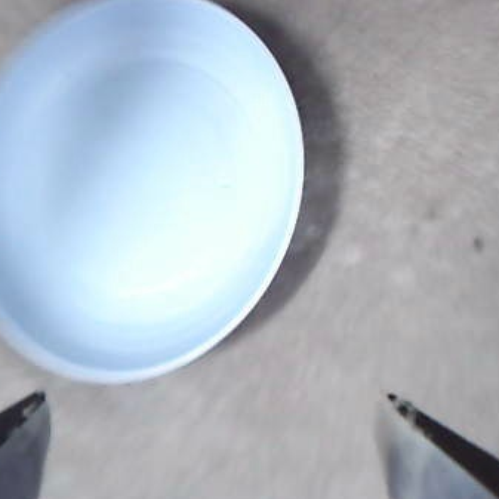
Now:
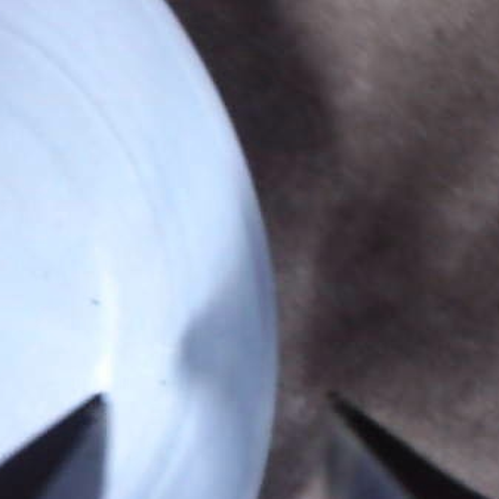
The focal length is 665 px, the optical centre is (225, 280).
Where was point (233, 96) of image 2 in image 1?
[293, 99]
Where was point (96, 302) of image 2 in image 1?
[226, 186]
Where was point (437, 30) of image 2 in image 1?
[373, 73]
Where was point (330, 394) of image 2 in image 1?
[327, 222]
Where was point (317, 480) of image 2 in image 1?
[318, 263]
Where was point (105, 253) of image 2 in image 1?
[232, 164]
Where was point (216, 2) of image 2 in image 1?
[289, 64]
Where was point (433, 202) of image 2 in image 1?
[371, 138]
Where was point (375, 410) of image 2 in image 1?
[346, 228]
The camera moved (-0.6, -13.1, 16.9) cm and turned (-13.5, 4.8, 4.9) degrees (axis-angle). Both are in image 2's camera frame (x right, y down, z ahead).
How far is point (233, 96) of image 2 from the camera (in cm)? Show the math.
In image 1: (293, 99)
Lens distortion: small
With the camera's turn undone = (293, 99) rotated by (13.5, -4.8, -4.9) degrees = (217, -87)
Disparity in y = -87 − 96 = -183 px
Pixels from centre = -87 − 280 = -367 px
Depth = (focal length × move down − pixels from centre × move ahead) ÷ disparity = (665 × (-13.1) − (-367) × 16.9) ÷ (-183) = (-8711.5 − (-6202.3)) ÷ (-183) = -2509.2 ÷ (-183) = 13.7 cm
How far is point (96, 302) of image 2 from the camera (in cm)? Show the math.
In image 1: (226, 186)
Lens distortion: small
With the camera's turn undone = (226, 186) rotated by (13.5, -4.8, -4.9) degrees = (153, 20)
Disparity in y = 20 − 302 = -282 px
Pixels from centre = 20 − 280 = -260 px
Depth = (focal length × move down − pixels from centre × move ahead) ÷ disparity = (665 × (-13.1) − (-260) × 16.9) ÷ (-282) = (-8711.5 − (-4394)) ÷ (-282) = -4317.5 ÷ (-282) = 15.3 cm
